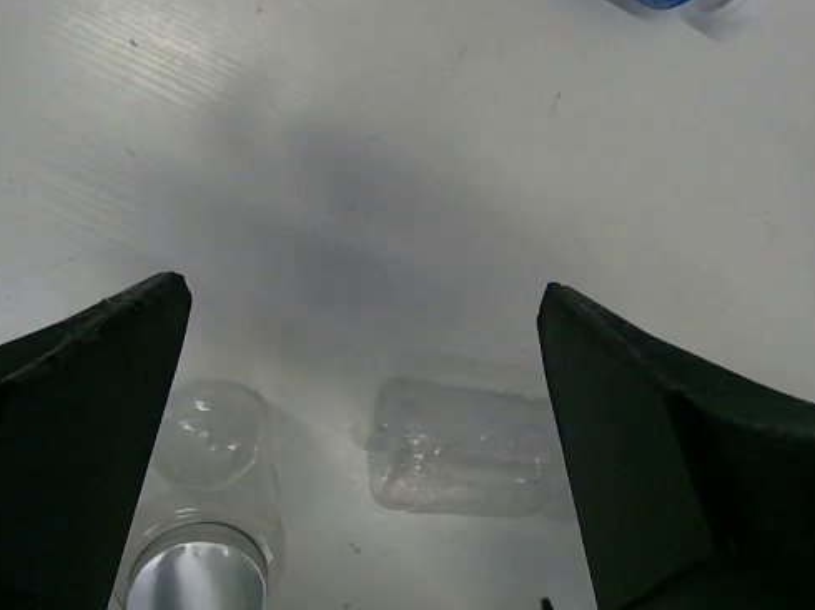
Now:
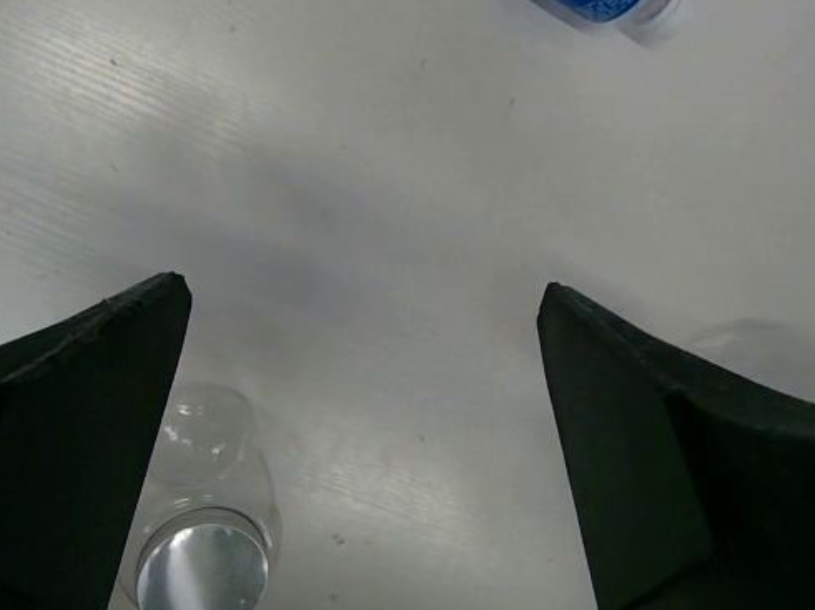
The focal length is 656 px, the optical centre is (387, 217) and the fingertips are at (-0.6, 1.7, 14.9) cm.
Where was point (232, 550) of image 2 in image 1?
[225, 569]
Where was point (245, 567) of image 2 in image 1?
[239, 586]
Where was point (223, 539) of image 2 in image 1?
[216, 558]
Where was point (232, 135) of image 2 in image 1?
[254, 123]
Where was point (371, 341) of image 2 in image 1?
[398, 343]
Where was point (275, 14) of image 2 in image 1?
out of view
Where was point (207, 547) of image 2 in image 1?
[199, 566]
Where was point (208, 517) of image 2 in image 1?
[204, 534]
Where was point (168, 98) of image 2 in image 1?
[189, 82]
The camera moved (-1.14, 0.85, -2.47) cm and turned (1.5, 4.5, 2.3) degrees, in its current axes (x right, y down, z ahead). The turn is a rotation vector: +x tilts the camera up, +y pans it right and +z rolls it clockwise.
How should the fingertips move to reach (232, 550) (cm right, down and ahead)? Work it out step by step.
Same point in image 1: (225, 569)
Lens distortion: small
Corrected for the turn = (225, 569) rotated by (-1.5, -4.5, -2.3) degrees = (182, 607)
Shift in y = 607 - 550 = 57 px
Pixels from centre = 607 - 217 = 390 px
Depth = (focal length * move down - pixels from centre * move ahead) / shift = (656 * 0.85 - 390 * (-2.47)) / 57 = (557.6 - (-963.3)) / 57 = 1520.9 / 57 = 26.7 cm
Right of the camera: about -6.4 cm
Down from the camera: about 13.7 cm
From the fingertips = (right, down, depth) - fingertips = (-6.4, 13.7, 26.7) - (-0.6, 1.7, 14.9) = (-5.8, 12.0, 11.8) cm
Between the fingers? no
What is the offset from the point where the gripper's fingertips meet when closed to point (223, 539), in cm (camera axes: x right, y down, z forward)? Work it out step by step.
Same point in image 1: (216, 558)
Lens distortion: small
Corrected for the turn = (216, 558) rotated by (-1.5, -4.5, -2.3) degrees = (172, 596)
Shift in y = 596 - 539 = 57 px
Pixels from centre = 596 - 217 = 379 px
Depth = (focal length * move down - pixels from centre * move ahead) / shift = (656 * 0.85 - 379 * (-2.47)) / 57 = (557.6 - (-936.13)) / 57 = 1493.73 / 57 = 26.2 cm
Right of the camera: about -6.6 cm
Down from the camera: about 13.0 cm
From the fingertips = (right, down, depth) - fingertips = (-6.6, 13.0, 26.2) - (-0.6, 1.7, 14.9) = (-6.0, 11.3, 11.3) cm
Between the fingers? no
